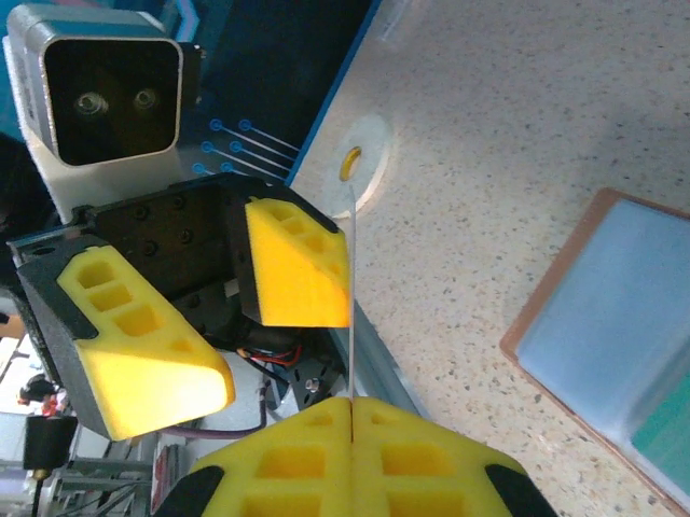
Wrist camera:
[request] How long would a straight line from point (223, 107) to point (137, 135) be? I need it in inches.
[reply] 21.0 inches
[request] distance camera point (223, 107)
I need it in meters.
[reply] 0.632 meters
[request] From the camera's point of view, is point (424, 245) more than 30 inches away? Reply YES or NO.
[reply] NO
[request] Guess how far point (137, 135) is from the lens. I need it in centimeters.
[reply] 14.6 centimeters
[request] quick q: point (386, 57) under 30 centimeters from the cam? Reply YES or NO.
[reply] NO
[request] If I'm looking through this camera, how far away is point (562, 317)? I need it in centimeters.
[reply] 21.3 centimeters
